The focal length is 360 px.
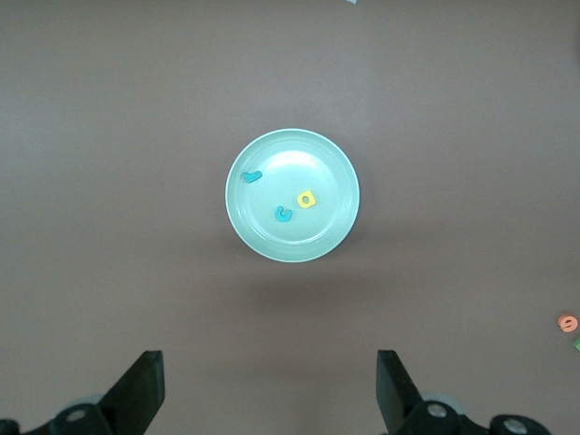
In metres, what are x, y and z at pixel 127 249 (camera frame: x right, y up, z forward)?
(-0.263, -0.052, 0.585)

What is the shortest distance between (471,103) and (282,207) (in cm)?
31.8

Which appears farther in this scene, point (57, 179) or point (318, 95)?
point (57, 179)

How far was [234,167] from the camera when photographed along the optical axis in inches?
21.00

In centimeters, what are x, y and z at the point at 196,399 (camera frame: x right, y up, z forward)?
(-16.0, -31.1, 61.4)

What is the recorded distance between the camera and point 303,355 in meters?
0.59

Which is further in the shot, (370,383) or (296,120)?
(370,383)

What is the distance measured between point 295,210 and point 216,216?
4.93 inches

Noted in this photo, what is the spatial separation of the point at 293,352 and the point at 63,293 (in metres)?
0.40

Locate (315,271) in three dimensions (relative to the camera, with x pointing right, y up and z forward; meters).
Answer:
(0.040, -0.085, 0.573)

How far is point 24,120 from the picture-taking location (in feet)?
1.86

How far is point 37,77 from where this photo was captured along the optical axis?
55.6 centimetres

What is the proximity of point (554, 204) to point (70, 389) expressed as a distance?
2.785 feet

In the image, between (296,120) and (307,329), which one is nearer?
(296,120)

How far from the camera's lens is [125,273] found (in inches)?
23.25

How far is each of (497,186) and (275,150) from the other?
13.36 inches

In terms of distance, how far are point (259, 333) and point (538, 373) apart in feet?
1.50

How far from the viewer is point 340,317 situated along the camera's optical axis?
580 mm

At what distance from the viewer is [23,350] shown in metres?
0.62

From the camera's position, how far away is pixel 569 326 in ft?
1.83

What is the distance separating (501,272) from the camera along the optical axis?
21.90 inches
